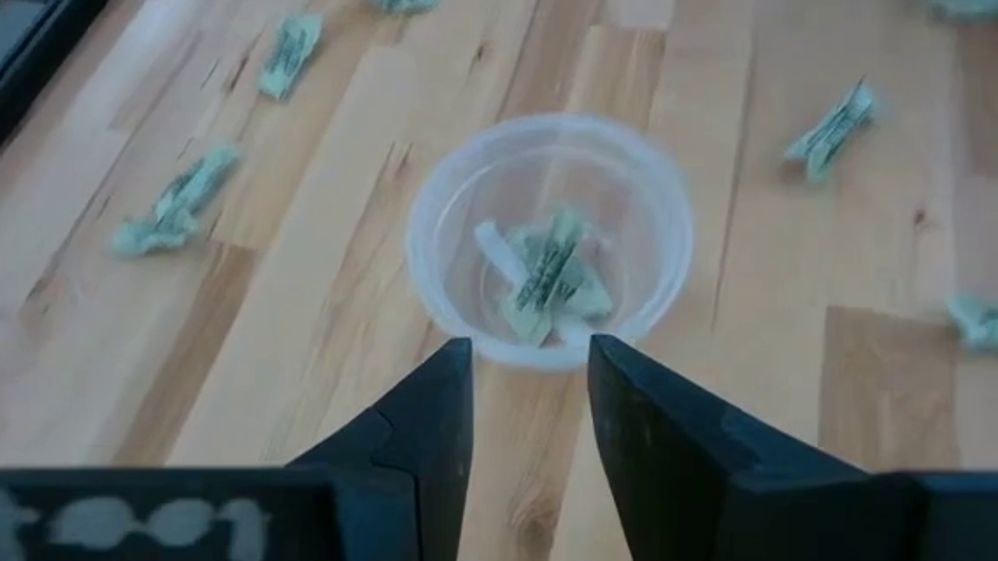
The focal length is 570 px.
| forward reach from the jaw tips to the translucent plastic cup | 0.150m |
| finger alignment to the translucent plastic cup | right by 0.015m, then up by 0.013m |
